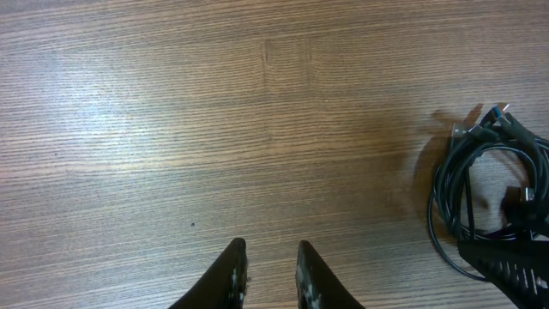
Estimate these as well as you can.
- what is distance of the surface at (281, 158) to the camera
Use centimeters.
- It's roughly 23.1 centimeters from the lens.
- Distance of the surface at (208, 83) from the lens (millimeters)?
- That's 223 millimeters.
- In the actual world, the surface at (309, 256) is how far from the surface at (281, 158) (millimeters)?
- My estimate is 154 millimeters.
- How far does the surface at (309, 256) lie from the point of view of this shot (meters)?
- Somewhere near 0.080 meters.
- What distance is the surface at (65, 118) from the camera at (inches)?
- The camera is 8.5 inches from the surface at (65, 118).
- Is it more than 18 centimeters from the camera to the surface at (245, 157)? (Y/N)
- Y
